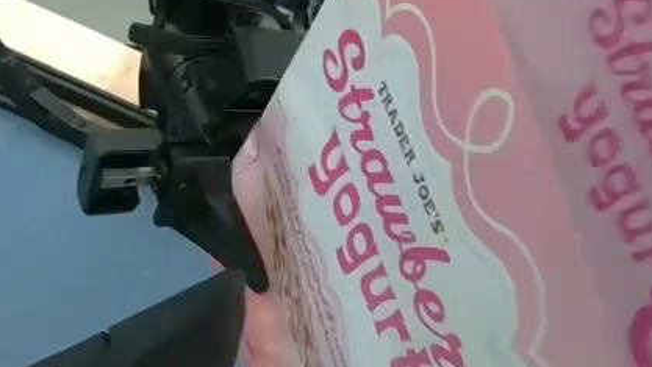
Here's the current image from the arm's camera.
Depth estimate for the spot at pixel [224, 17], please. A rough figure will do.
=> approx. 31 cm
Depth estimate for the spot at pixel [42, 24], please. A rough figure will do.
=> approx. 62 cm
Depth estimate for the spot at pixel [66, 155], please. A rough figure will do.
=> approx. 49 cm
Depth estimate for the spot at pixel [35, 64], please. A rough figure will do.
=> approx. 54 cm
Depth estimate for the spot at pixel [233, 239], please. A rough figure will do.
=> approx. 26 cm
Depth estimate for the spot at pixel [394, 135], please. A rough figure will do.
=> approx. 11 cm
